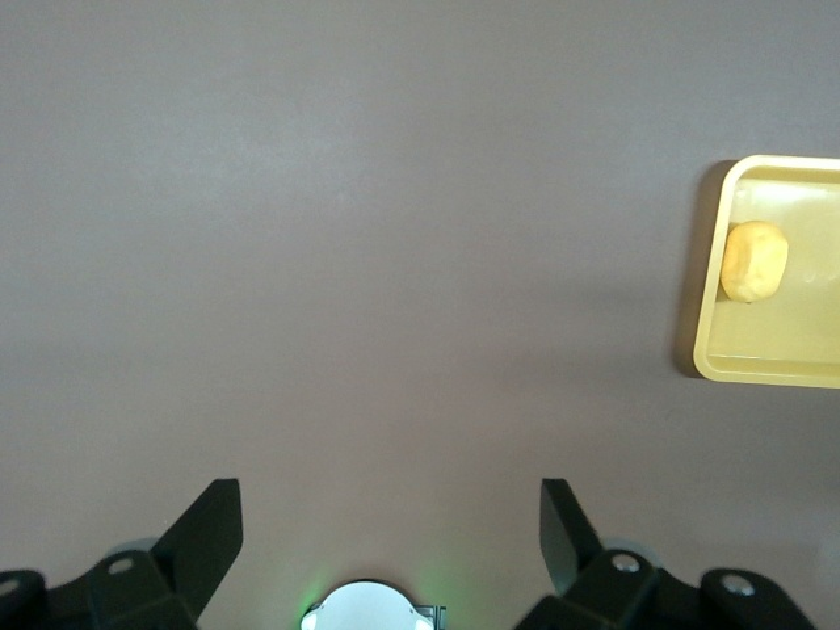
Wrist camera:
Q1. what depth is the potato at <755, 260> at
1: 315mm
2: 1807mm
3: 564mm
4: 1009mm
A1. 3

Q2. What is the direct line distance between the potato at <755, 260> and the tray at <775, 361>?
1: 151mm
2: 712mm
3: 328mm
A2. 1

